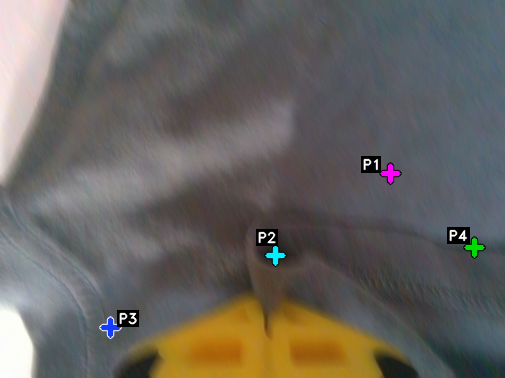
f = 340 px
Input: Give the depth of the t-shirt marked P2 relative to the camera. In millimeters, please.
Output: 105 millimetres
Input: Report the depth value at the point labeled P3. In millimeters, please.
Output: 112 millimetres
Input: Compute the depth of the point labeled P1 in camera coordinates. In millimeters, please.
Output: 103 millimetres
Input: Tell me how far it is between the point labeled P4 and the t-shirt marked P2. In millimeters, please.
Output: 63 millimetres
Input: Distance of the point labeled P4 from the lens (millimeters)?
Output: 105 millimetres
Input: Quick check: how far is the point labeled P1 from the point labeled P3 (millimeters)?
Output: 102 millimetres
